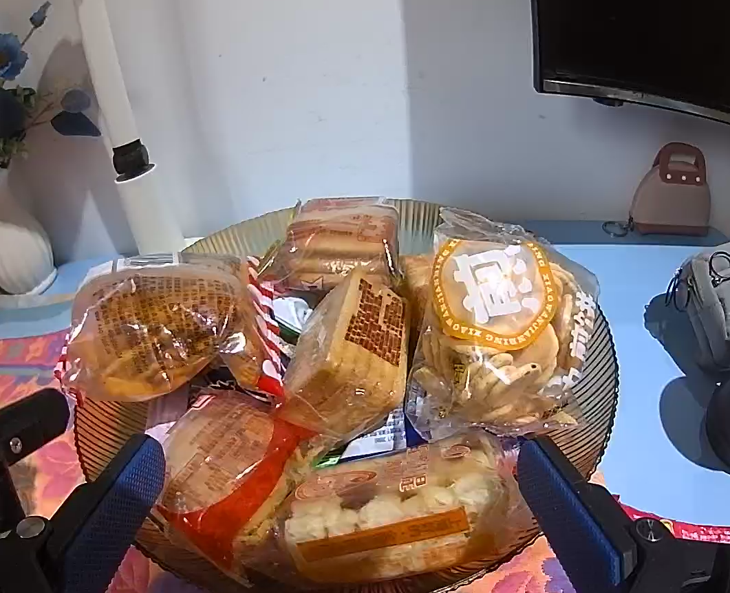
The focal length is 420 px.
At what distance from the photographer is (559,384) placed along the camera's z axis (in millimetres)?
142

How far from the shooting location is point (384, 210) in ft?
0.773

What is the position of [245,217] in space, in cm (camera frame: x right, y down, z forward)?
(-12.5, -8.4, 43.2)

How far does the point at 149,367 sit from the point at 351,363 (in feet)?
0.269

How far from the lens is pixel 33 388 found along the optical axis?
266 mm

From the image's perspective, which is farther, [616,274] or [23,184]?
[23,184]

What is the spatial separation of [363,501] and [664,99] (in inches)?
13.03

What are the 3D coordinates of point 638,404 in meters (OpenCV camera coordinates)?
(0.173, 0.064, 0.219)

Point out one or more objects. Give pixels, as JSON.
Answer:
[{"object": "ribbed glass plate", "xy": [602, 366]}]

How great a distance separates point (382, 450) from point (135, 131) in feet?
1.120

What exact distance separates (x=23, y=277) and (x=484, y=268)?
19.83 inches

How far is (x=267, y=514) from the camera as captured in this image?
0.130m

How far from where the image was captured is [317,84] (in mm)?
350

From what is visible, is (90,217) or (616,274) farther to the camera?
(90,217)

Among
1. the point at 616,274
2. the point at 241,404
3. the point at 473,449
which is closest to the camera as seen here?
the point at 473,449

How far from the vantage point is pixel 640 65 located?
224mm

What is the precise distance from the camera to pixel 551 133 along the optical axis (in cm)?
36.0

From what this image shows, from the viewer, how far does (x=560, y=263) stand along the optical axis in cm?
16.0
